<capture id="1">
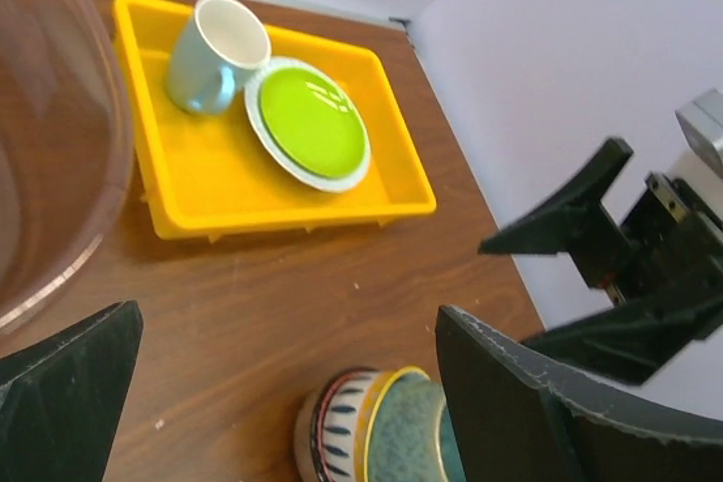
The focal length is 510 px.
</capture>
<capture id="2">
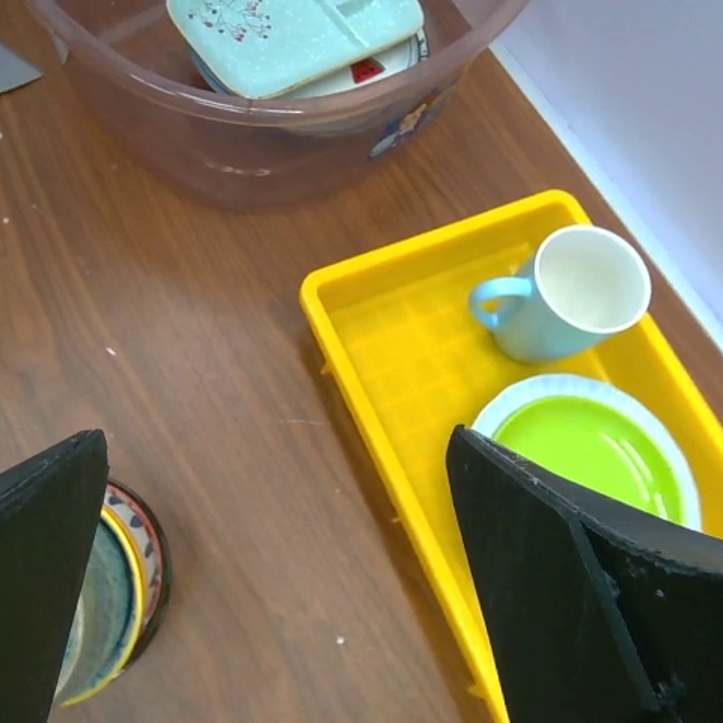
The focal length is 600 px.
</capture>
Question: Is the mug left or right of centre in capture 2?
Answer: right

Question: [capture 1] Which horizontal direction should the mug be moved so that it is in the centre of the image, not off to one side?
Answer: right

